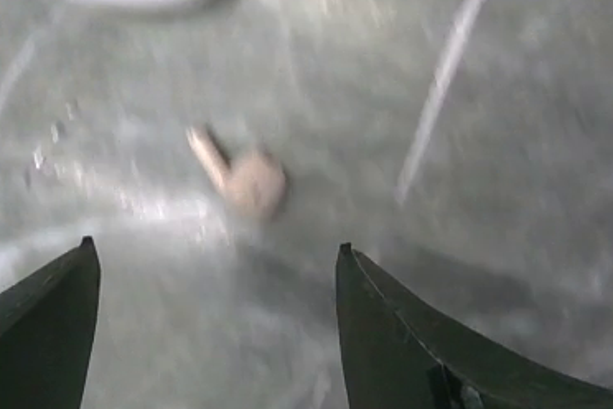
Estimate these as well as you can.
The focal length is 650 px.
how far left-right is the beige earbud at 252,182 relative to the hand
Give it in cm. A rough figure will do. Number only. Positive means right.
+1
